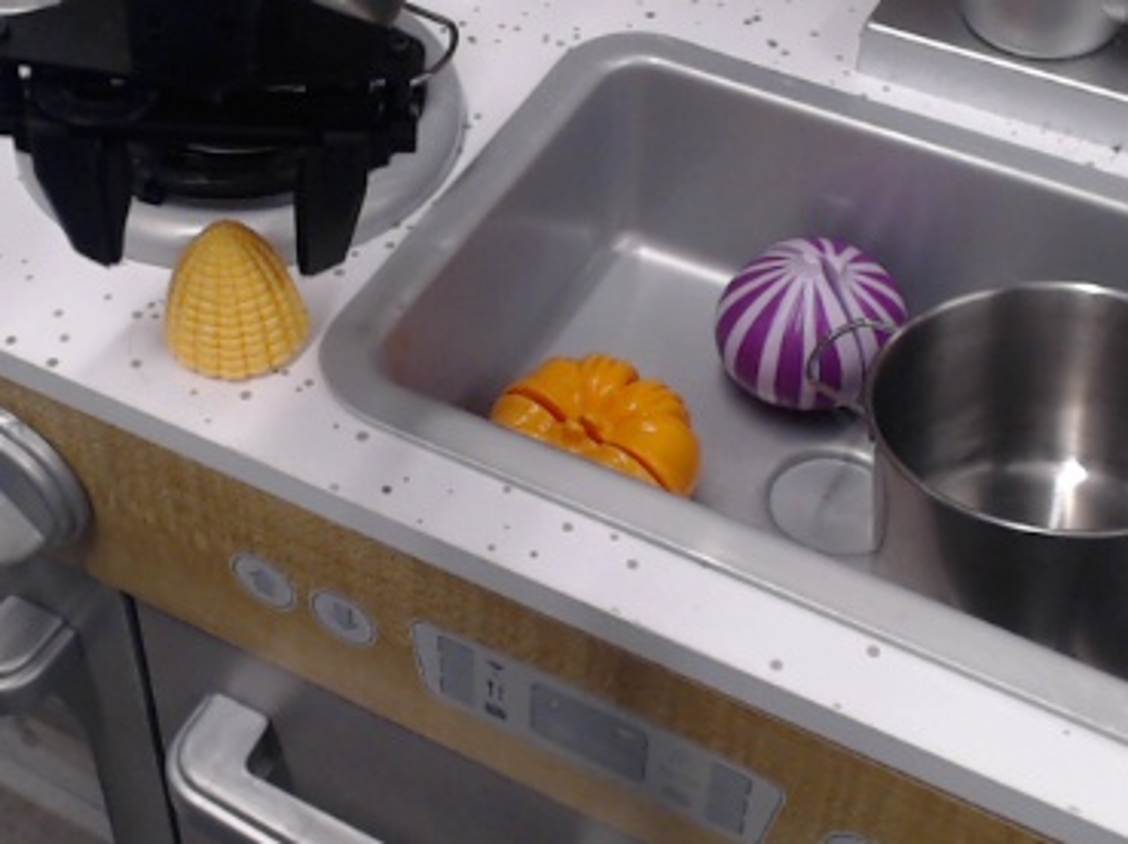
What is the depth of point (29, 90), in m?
0.439
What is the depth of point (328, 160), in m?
0.434
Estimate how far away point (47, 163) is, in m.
0.436
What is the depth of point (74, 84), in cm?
43.2
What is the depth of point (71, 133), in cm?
43.0
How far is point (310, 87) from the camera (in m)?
0.449
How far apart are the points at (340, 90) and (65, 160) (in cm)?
6.7
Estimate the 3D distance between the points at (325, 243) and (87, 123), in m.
0.065
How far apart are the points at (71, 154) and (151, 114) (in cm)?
2.1
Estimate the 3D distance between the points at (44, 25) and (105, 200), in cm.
4.9
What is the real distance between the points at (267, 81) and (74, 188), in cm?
5.7
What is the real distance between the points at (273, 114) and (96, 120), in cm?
4.2
